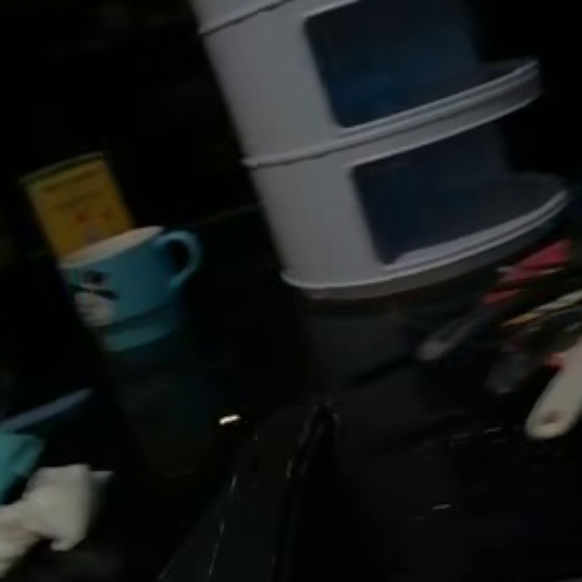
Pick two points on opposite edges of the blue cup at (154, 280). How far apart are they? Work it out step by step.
Physical size ≈ 9.9 cm
Endpoints: (79, 309), (198, 264)
Size in the image = √((198 − 79)² + (309 − 264)²) = 127 px
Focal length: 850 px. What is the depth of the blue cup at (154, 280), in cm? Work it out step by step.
Distance = focal length × physical size ÷ size in the image = 850 × 9.9 ÷ 127 = 66.3 cm
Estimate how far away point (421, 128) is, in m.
0.57
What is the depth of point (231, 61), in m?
0.59
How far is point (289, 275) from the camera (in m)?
0.67
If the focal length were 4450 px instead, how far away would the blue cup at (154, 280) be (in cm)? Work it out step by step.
Distance = focal length × physical size ÷ size in the image = 4450 × 9.9 ÷ 127 = 346.9 cm
